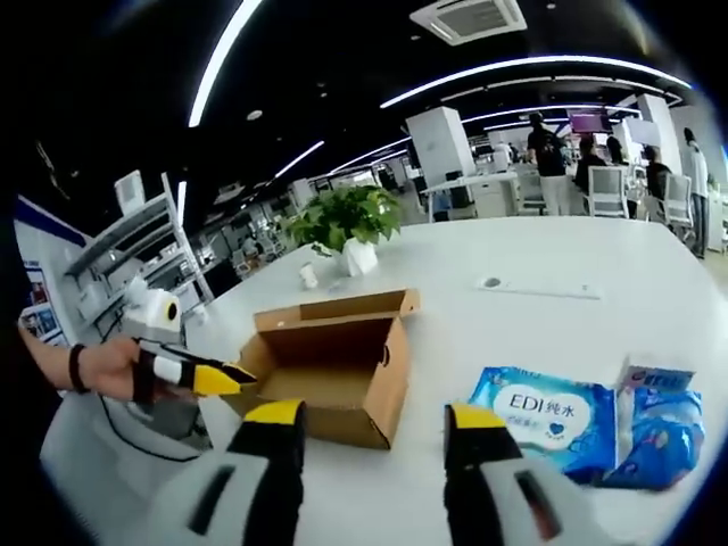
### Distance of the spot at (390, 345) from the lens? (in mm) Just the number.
282

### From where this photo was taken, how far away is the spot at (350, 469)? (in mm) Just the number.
223

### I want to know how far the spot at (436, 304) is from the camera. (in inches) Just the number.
19

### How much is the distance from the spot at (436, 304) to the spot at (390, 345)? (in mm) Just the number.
233

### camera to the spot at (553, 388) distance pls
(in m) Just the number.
0.19

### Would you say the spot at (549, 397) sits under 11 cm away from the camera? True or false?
False

